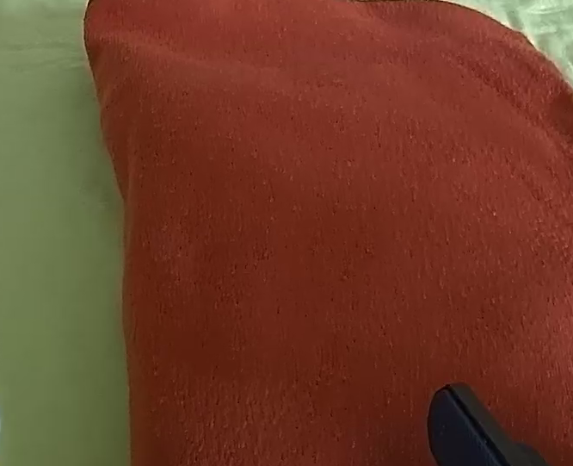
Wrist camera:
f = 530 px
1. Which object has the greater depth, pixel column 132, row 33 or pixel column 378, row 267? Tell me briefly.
I think pixel column 132, row 33.
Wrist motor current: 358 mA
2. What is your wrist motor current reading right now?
358 mA
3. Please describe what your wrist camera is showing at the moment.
A fuzzy reddish cloth fills most of the view, lying on a smooth green surface. A dark object, probably part of my gripper, pokes in at the bottom right.
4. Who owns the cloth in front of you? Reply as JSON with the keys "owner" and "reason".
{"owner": null, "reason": "The photo can't show who owns the cloth."}
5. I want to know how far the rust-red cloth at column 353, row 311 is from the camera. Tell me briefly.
That's 15.7 cm.
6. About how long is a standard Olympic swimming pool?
50 metres
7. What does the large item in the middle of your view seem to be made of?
It seems to be made of a soft, fuzzy fabric, like fleece or terry cloth.
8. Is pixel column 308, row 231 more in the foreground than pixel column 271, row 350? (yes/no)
No.
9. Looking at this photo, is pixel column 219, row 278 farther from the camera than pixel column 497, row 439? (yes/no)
Yes.
